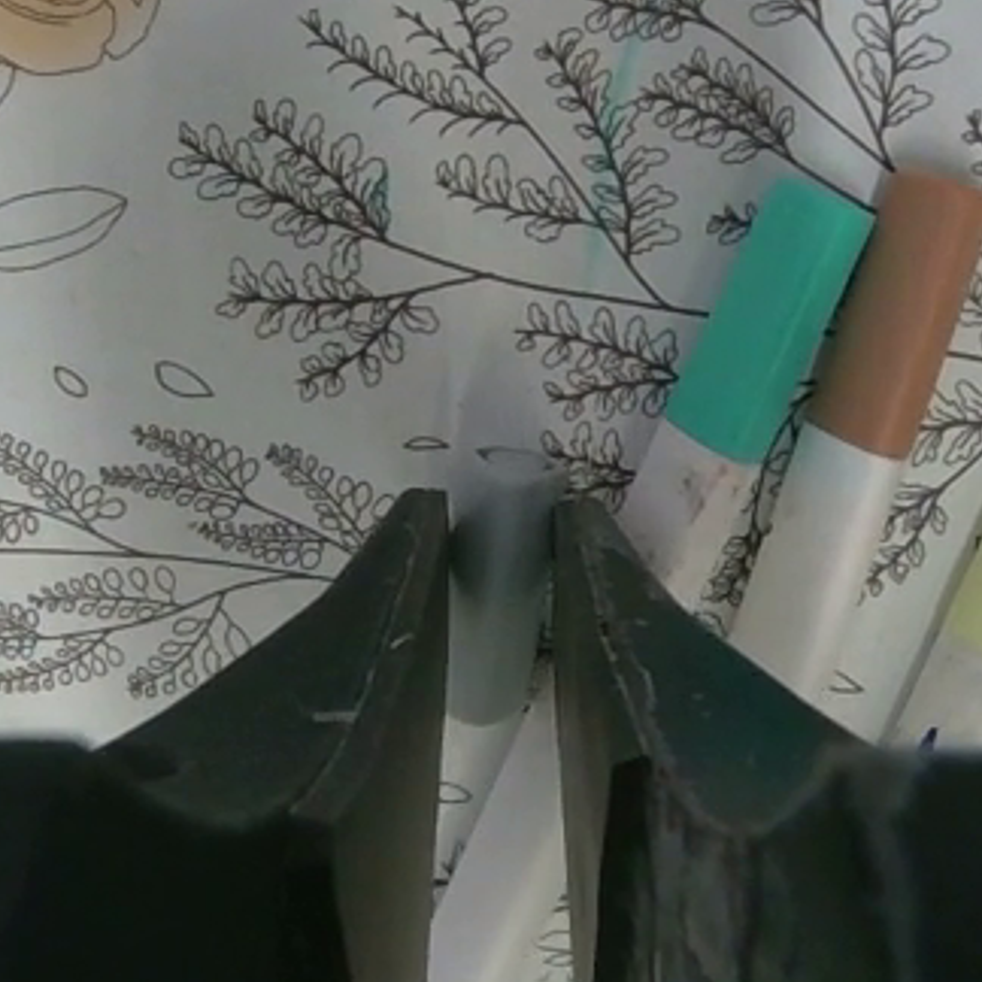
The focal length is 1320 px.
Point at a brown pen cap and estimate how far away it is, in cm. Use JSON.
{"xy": [928, 228], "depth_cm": 14.1}
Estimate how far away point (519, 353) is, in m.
0.152
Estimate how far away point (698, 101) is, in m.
0.147
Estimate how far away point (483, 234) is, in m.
0.150
